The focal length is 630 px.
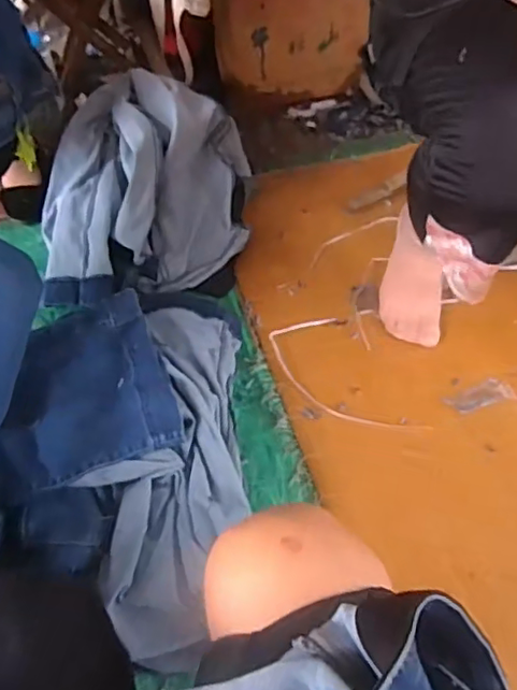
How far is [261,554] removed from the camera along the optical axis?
0.34 meters

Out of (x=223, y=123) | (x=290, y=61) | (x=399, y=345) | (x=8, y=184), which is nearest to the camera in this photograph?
(x=399, y=345)

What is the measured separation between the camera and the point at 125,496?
0.71 meters

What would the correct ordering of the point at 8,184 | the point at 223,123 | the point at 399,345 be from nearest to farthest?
1. the point at 399,345
2. the point at 223,123
3. the point at 8,184

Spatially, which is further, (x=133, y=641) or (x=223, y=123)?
(x=223, y=123)

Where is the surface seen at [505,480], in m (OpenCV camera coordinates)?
(0.310, 0.171, 0.799)

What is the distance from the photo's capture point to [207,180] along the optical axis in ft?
3.41

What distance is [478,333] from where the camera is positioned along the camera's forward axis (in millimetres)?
954

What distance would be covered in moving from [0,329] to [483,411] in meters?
0.63

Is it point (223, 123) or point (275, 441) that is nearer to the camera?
point (275, 441)

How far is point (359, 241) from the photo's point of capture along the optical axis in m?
1.09

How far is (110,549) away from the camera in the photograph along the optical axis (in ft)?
2.27

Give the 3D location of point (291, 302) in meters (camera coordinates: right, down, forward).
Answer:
(0.053, -0.067, 1.001)

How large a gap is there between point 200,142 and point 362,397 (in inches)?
18.78

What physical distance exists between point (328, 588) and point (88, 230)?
2.645 ft

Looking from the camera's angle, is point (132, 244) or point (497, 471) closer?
point (497, 471)

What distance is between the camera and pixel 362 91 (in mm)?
1387

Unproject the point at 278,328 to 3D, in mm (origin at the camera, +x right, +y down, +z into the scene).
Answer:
(31, -25, 955)

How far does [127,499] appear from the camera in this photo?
709mm

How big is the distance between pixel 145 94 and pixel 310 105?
0.49m

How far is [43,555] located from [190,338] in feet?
1.07

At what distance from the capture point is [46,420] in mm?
702

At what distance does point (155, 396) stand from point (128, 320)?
139 mm
